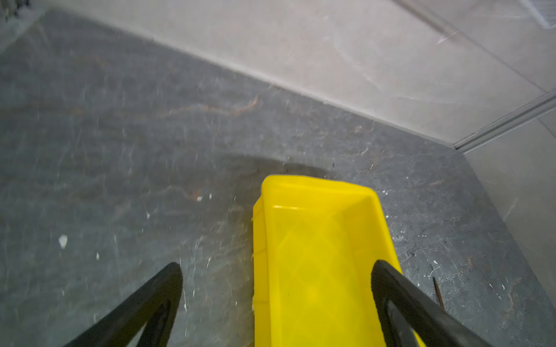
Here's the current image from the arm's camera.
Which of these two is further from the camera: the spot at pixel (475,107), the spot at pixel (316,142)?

The farther one is the spot at pixel (475,107).

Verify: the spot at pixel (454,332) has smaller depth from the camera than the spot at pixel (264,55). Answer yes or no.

Yes

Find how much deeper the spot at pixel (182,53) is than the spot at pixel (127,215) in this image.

154 mm.

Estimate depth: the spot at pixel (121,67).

312 mm.

